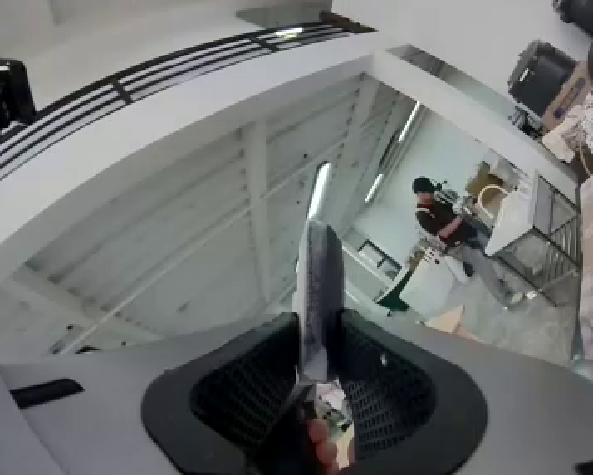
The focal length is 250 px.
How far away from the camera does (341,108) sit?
9.012 ft

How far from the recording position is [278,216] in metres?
3.440

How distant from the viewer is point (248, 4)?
2926mm

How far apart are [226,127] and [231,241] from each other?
5.669 feet

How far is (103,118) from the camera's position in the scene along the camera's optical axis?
44.64 inches

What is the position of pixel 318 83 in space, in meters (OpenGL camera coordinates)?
(0.159, 1.187, -1.719)

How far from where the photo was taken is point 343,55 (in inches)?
71.37

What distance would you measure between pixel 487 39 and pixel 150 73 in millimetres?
3280

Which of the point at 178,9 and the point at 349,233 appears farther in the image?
the point at 349,233

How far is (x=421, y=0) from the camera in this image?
72.01 inches

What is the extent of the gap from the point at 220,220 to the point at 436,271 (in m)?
3.590

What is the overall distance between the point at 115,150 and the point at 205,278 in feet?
7.132

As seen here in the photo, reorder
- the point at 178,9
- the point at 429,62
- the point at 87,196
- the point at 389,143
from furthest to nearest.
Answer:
the point at 389,143, the point at 429,62, the point at 178,9, the point at 87,196

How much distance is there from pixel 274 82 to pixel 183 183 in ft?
3.347

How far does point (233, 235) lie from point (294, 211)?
1168mm

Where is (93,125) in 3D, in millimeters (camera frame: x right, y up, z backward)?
(-1139, 569, -1105)

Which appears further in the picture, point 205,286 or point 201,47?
point 205,286

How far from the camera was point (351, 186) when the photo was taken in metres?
4.775

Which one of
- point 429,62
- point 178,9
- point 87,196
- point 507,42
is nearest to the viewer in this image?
point 87,196

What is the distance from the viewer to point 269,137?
219.2cm

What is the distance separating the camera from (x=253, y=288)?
4.498 m

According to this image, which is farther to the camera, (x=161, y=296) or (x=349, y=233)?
(x=349, y=233)

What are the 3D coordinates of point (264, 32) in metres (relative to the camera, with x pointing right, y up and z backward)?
(-0.397, 2.285, -2.264)
